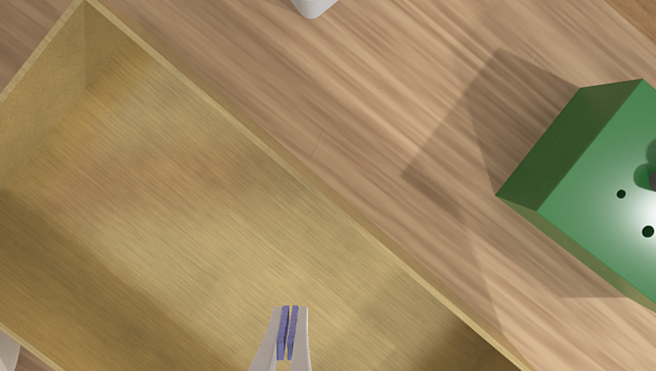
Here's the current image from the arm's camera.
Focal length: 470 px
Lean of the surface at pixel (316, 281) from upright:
90°
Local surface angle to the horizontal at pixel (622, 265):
0°
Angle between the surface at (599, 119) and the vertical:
0°
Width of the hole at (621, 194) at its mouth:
0.5 centimetres
